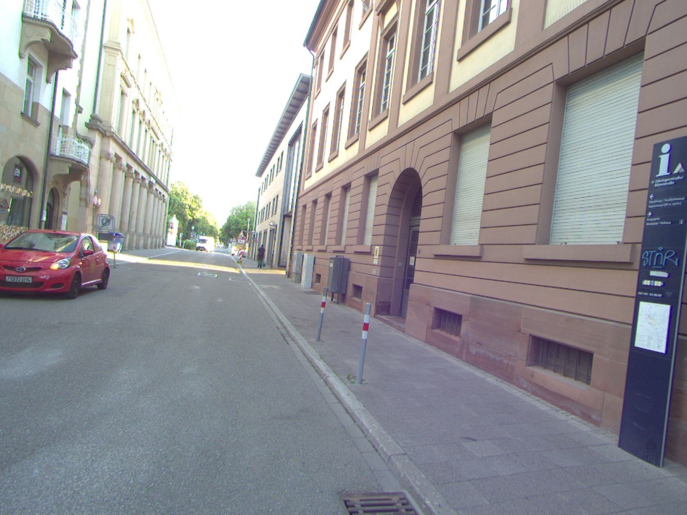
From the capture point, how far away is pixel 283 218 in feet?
110

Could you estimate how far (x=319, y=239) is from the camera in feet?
61.4

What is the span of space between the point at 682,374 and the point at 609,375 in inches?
29.9

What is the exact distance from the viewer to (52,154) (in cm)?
1874

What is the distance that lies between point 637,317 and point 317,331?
5.85 m

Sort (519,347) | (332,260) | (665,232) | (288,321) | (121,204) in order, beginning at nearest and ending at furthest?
(665,232), (519,347), (288,321), (332,260), (121,204)

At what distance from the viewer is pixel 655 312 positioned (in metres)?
3.72

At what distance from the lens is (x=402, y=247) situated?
1129cm

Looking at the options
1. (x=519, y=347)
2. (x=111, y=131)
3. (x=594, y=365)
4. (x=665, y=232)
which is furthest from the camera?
(x=111, y=131)

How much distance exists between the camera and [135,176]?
122ft

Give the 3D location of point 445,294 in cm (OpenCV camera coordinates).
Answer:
(190, 67, 780)

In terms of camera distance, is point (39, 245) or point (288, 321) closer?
point (288, 321)

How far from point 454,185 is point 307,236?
13.8m

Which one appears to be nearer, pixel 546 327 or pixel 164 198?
pixel 546 327

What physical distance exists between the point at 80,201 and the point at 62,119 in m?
6.69

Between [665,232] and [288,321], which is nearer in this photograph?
[665,232]

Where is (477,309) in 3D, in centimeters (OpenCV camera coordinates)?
(218, 81, 678)

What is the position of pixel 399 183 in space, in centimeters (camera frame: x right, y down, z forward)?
(146, -185, 1095)

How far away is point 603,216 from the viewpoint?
4.97 meters

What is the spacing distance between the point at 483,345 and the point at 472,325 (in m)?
0.42

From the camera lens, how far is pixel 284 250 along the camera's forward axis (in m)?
33.5

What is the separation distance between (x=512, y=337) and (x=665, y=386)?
238cm

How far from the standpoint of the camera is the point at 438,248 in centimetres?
821
